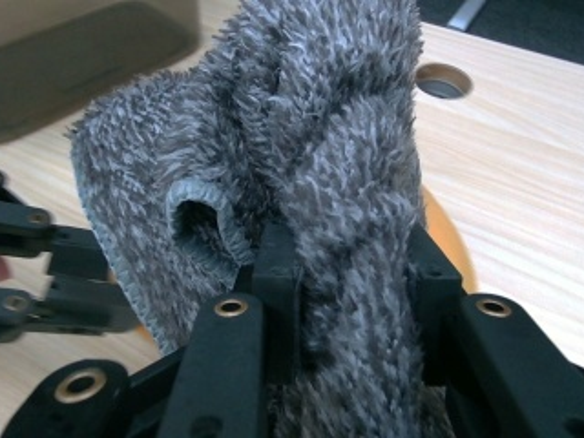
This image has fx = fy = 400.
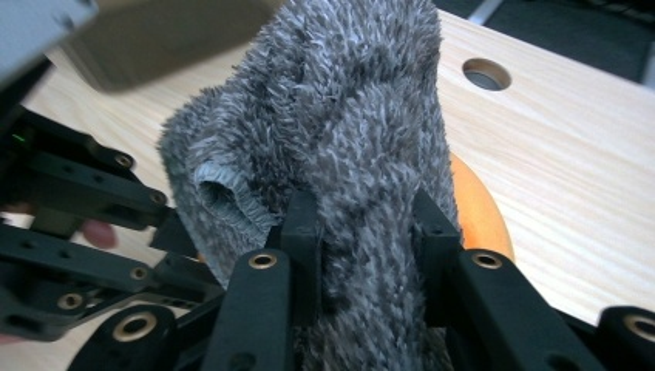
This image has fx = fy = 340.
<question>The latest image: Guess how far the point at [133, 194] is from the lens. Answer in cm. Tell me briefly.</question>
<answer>Close to 14.5 cm.</answer>
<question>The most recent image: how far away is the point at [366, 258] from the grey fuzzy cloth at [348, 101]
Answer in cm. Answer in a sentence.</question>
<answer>It's about 4.0 cm.</answer>
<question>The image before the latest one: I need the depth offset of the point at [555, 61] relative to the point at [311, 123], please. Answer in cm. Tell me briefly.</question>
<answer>26.3 cm behind.</answer>
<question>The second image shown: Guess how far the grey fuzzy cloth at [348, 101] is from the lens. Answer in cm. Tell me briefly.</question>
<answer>Around 8.7 cm.</answer>
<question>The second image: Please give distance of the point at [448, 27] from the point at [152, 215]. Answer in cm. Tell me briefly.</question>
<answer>~37.1 cm</answer>
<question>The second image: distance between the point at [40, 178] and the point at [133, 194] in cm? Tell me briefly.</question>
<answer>Close to 3.2 cm.</answer>
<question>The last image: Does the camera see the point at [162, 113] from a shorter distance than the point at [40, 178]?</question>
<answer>No.</answer>
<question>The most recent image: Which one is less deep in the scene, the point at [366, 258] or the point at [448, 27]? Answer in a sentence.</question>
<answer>The nearer one is the point at [366, 258].</answer>
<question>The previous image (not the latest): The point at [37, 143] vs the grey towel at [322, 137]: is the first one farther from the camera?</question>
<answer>Yes.</answer>
